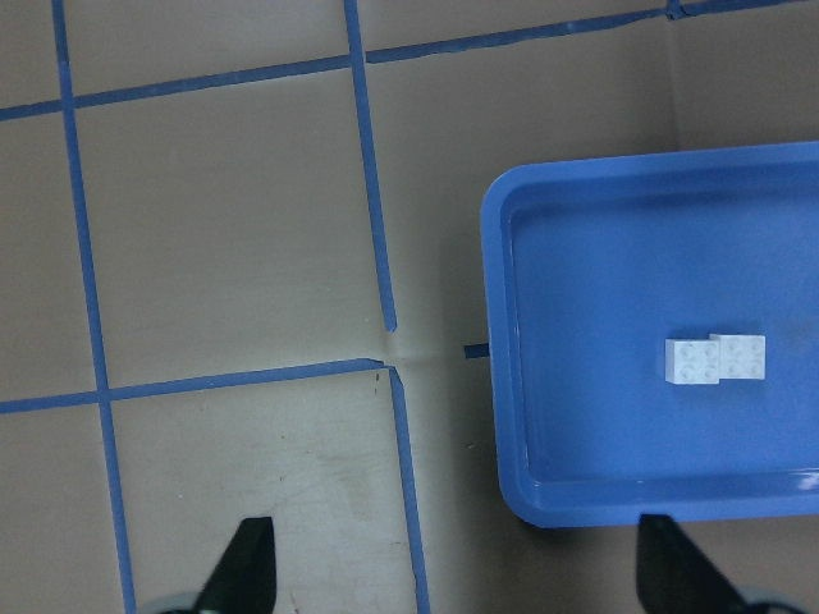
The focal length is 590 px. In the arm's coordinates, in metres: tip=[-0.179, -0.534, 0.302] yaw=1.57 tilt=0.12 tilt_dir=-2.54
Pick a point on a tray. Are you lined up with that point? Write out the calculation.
Tray: at (616, 256)
Going straight down, the gripper lands at: (454, 377)
Error right in the image ~ 0.126 m
Error up in the image ~ 0.093 m
Image right, in the arm's axes = (cos(yaw), sin(yaw)) = (cos(1.57), sin(1.57)) = (0.001, 1.000)
Image up, in the arm's axes = (-sin(yaw), cos(yaw)) = (-1.000, 0.001)
Move = error right * image right + error up * image up = 0.126 * (0.001, 1.000) + 0.093 * (-1.000, 0.001) = (-0.093, 0.126) m
Target = tip + move = (-0.179, -0.534) + (-0.093, 0.126) = (-0.272, -0.408) m
Distance to move = sqrt((-0.093)**2 + 0.126**2) = 0.157 m
Lined up (within 0.02 m)? 0.157 >= 0.02, so no
